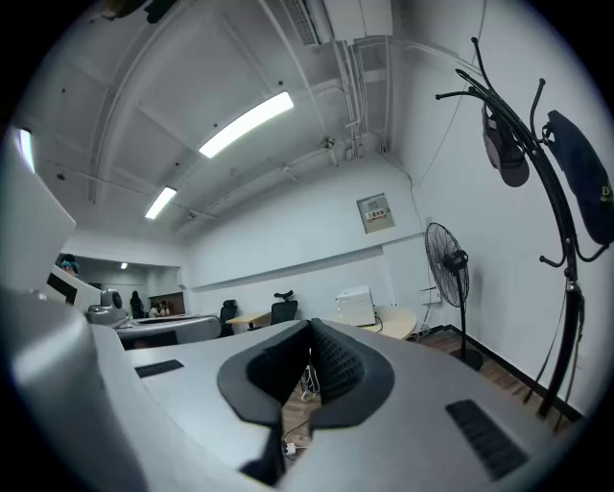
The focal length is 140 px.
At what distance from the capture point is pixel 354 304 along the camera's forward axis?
1.040 m

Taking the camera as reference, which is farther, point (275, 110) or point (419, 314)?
point (419, 314)

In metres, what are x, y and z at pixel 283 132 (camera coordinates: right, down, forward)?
(-0.363, -1.608, 1.757)

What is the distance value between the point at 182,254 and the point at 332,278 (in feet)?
14.046

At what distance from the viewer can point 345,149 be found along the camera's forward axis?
2.106m

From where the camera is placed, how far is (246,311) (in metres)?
2.650

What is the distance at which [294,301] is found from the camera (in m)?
2.284

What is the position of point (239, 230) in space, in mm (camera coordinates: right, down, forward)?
(-1447, -308, 2850)

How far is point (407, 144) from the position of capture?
156.2 cm

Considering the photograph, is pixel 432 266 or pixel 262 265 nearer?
pixel 432 266

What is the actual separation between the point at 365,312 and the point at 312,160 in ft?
7.824

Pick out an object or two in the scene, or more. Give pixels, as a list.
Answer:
- coat stand (555, 216)
- bag (586, 177)
- cap (506, 144)

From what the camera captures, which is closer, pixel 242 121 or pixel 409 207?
pixel 242 121

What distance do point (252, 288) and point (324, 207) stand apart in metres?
2.011

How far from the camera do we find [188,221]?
3.030 m

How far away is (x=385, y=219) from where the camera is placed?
1996 mm

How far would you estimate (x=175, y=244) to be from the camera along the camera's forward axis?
333.1 cm

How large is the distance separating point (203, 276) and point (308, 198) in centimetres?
307.4
